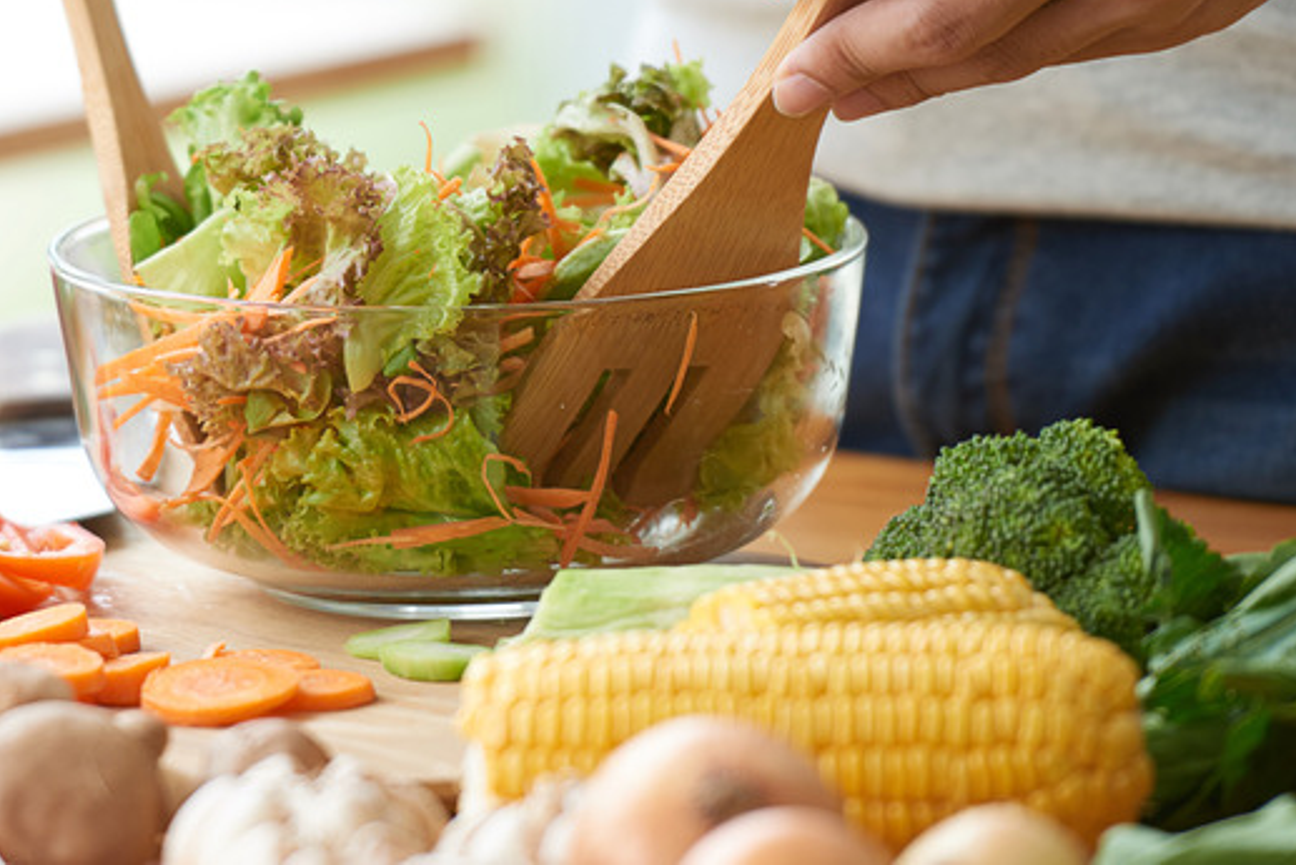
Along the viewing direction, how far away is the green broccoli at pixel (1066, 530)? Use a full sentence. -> The camera sees the green broccoli at pixel (1066, 530) at a depth of 82 cm.
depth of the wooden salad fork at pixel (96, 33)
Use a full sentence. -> From the lens, the wooden salad fork at pixel (96, 33) is about 102 cm away.
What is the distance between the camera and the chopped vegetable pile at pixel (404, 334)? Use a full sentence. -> The camera's distance to the chopped vegetable pile at pixel (404, 334) comes out to 87 cm.
